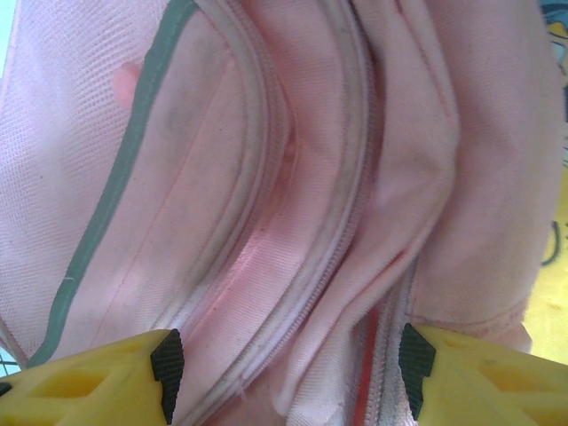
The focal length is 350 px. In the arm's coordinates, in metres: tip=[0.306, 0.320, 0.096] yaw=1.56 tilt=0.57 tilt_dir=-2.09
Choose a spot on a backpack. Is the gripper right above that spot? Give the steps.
Backpack: pixel (280, 181)
Spot straight below the gripper: (312, 325)
Offset right in the image ≈ -0.015 m
Offset up in the image ≈ 0.042 m
Image right, in the arm's axes = (cos(yaw), sin(yaw)) = (cos(1.56), sin(1.56)) = (0.011, 1.000)
Image up, in the arm's axes = (-sin(yaw), cos(yaw)) = (-1.000, 0.011)
Move = offset right · image right + offset up · image up = -0.015 · (0.011, 1.000) + 0.042 · (-1.000, 0.011) = (-0.042, -0.015) m
Target = tip + move = (0.306, 0.320) + (-0.042, -0.015) = (0.264, 0.305) m
Distance to move = √((-0.042)² + (-0.015)²) = 0.045 m
Lined up (within 0.02 m)? 0.045 ≥ 0.02, so no
